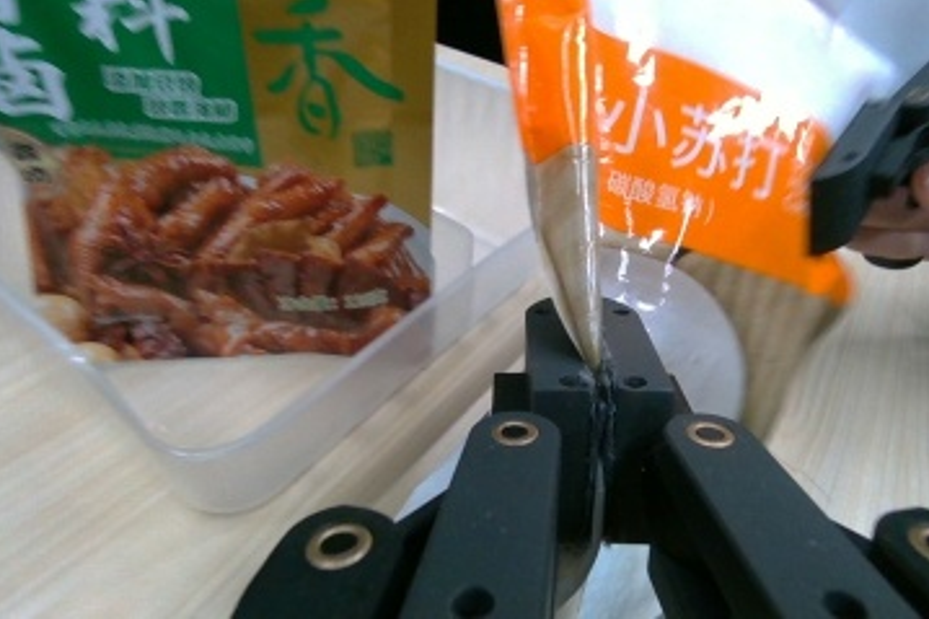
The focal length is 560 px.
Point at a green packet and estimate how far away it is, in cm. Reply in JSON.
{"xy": [210, 125], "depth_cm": 18.9}
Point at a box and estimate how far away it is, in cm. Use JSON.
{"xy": [236, 418], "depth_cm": 23.2}
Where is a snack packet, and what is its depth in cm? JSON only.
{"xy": [728, 81], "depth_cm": 15.2}
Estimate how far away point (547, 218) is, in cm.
9.2
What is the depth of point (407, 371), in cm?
24.7
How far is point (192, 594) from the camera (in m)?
0.18
